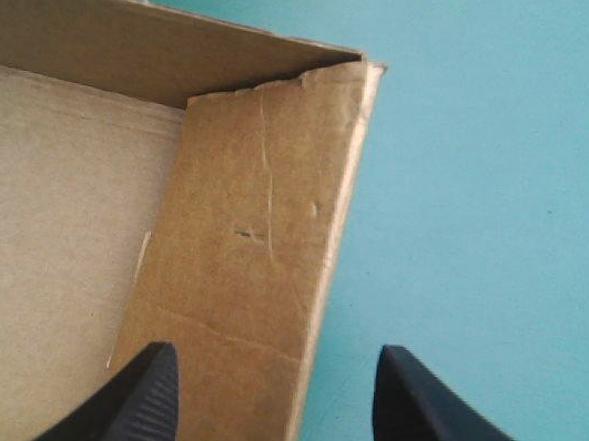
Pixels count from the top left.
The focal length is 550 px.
How much distance separates the camera from the box at pixel 136,165? A rough figure will do. Answer: The depth of the box at pixel 136,165 is 0.26m.
pointing line of jaws within 0.04m of the box at pixel 136,165 Answer: No.
